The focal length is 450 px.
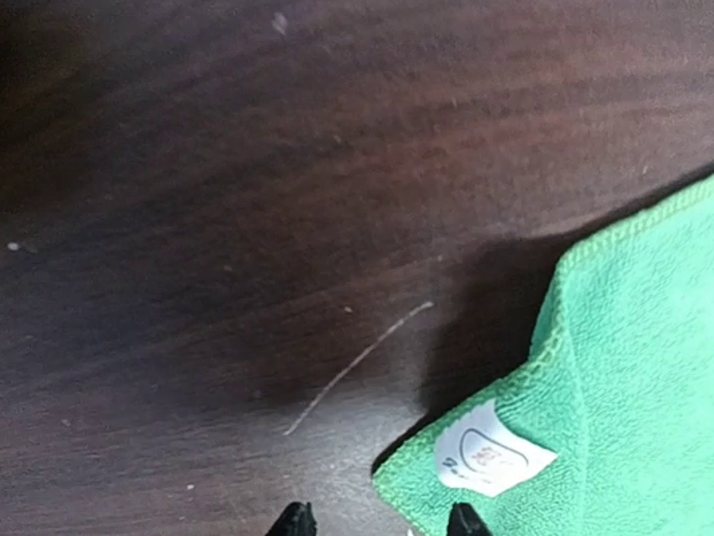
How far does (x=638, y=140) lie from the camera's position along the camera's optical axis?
11.5cm

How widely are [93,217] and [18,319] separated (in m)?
0.043

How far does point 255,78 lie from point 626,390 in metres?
0.143

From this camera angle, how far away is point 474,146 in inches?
4.43

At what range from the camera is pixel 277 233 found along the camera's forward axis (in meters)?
0.113

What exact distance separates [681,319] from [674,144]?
5.7cm

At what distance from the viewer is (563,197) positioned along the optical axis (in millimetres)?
116

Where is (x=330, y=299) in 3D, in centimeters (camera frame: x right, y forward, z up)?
(-0.7, 11.6, -0.8)

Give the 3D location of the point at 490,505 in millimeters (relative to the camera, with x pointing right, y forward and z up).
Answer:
(40, 120, -72)

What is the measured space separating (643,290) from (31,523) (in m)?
0.229

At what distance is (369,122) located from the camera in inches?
4.34

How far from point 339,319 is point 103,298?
0.218ft

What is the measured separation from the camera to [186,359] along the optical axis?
116 millimetres

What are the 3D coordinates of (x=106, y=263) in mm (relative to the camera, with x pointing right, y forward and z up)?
(-69, 111, 2)

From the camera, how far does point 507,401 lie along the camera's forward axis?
0.343 ft

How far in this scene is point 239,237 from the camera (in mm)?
112

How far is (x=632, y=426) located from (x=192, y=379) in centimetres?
14.0

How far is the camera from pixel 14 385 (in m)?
0.114
